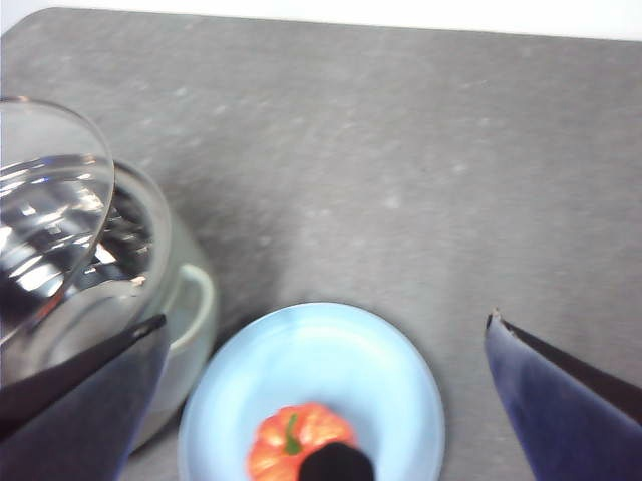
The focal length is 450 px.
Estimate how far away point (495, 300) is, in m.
0.41
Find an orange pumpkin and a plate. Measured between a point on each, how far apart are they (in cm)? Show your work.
Orange pumpkin: pixel (299, 430), depth ≈ 31.2 cm
Plate: pixel (337, 356), depth ≈ 39.7 cm
Offset in the image plane ≈ 4.0 cm
Depth offset = 39.7 - 31.2 = 8.5 cm
Total distance = √(offset in the image plane² + depth offset²) = √(4.0² + 8.5²) = 9.4 cm
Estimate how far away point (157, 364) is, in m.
0.12
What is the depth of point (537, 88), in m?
0.57
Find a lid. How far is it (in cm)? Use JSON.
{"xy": [56, 165], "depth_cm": 37.9}
